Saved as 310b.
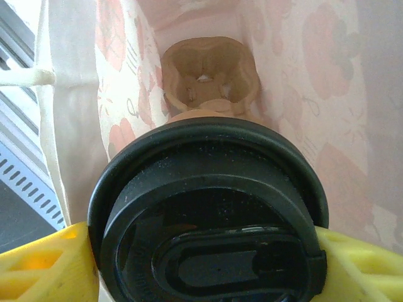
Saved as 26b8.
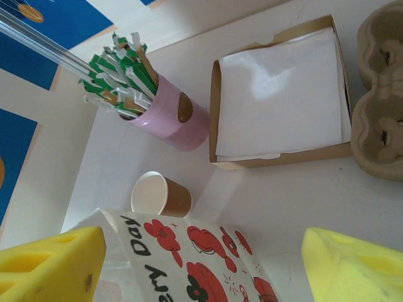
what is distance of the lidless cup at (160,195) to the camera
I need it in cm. 43.5 cm
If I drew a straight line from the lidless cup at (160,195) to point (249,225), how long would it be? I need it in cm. 16.0 cm
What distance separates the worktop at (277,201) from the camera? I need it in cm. 38.6 cm
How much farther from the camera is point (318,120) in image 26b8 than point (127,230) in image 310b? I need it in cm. 28.3 cm
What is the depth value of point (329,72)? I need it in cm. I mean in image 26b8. 36.2 cm
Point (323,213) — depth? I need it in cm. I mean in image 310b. 9.0 cm
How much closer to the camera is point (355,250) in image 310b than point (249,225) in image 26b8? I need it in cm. 32.8 cm
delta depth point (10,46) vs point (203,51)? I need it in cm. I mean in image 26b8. 10.4 cm
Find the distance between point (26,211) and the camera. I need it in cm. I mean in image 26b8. 72.2 cm
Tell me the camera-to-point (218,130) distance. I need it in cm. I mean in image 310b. 7.5 cm
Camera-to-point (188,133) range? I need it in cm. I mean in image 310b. 7.5 cm
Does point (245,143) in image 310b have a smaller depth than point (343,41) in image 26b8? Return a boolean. true
